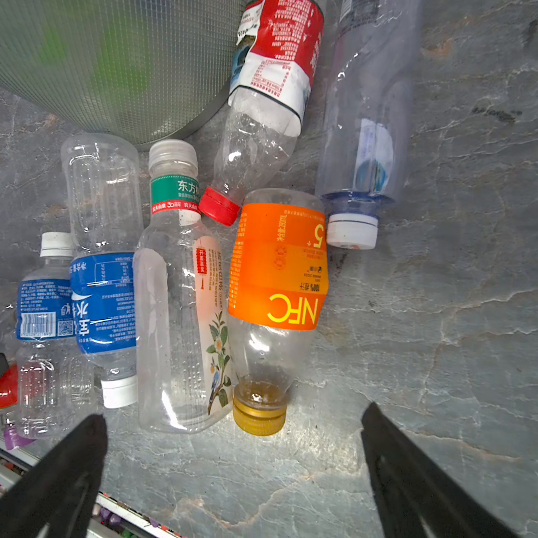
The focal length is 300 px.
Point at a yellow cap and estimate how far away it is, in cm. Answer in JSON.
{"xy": [258, 421], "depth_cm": 21.1}
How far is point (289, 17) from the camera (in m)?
0.199
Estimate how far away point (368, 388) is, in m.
0.224
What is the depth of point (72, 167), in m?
0.251
